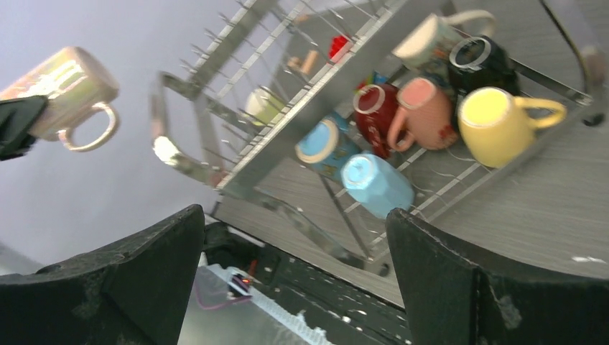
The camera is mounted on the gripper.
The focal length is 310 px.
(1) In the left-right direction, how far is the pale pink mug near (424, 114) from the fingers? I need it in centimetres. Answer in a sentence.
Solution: The TCP must translate sideways to align with the pale pink mug near (424, 114), by 18.4 cm to the right.
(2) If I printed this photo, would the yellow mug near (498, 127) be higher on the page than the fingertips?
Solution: Yes.
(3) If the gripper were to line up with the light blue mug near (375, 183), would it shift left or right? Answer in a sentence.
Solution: Relative to my fingers, the light blue mug near (375, 183) is on my right.
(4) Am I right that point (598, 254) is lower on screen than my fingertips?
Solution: Yes.
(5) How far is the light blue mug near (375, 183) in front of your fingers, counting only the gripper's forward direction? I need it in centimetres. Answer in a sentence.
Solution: Along the tool axis, the light blue mug near (375, 183) sits beyond the tool tip by 19.5 cm.
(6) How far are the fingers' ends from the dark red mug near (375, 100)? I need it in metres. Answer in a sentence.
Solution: The distance from the fingertips to the dark red mug near (375, 100) is 0.427 m.
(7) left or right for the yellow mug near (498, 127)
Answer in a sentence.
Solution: In this image, the yellow mug near (498, 127) sits on the gripper's right.
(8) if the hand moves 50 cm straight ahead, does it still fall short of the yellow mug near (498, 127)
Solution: No
